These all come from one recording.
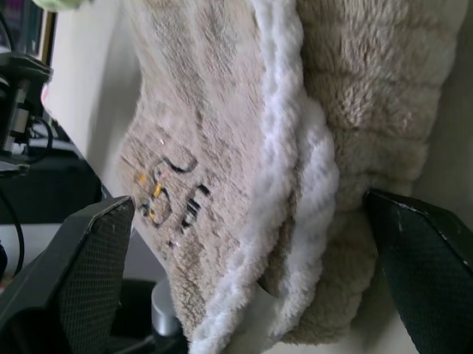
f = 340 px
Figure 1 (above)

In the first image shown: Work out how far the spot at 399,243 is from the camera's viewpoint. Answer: 7.9 cm
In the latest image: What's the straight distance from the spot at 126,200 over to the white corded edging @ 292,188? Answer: 4.7 cm
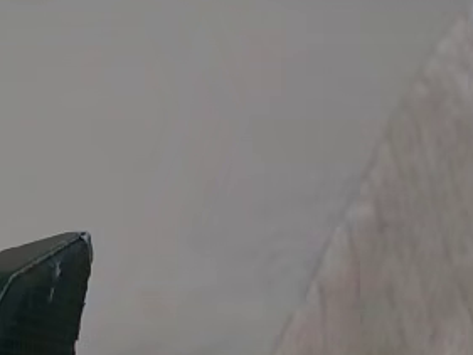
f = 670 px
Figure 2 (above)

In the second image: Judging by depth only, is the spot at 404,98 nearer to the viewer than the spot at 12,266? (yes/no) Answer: No
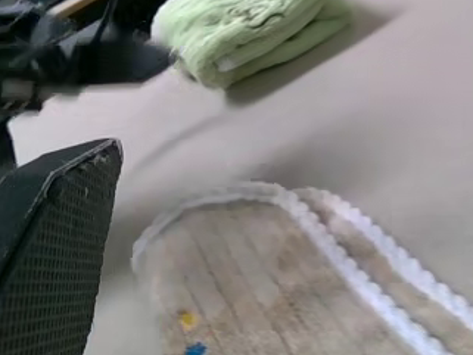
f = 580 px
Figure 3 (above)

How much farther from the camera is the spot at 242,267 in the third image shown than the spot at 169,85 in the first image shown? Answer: 15.8 cm
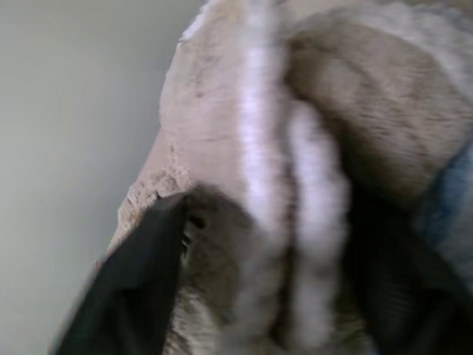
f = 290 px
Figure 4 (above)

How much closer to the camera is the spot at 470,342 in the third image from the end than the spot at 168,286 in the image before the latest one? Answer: 11.8 cm
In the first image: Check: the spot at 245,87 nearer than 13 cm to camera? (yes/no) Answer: Yes
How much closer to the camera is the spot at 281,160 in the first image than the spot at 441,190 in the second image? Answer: 19.3 cm
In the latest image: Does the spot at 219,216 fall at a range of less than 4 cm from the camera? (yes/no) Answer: No
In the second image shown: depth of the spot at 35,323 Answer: 7.9 cm
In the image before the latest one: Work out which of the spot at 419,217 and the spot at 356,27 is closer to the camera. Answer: The spot at 419,217
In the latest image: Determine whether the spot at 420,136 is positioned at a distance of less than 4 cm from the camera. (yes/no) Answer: No
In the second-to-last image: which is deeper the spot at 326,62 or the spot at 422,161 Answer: The spot at 326,62
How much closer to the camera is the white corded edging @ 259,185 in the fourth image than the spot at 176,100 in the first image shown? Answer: 7.6 cm
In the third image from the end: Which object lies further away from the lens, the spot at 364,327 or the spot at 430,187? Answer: The spot at 430,187
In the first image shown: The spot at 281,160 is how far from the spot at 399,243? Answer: 3.3 cm
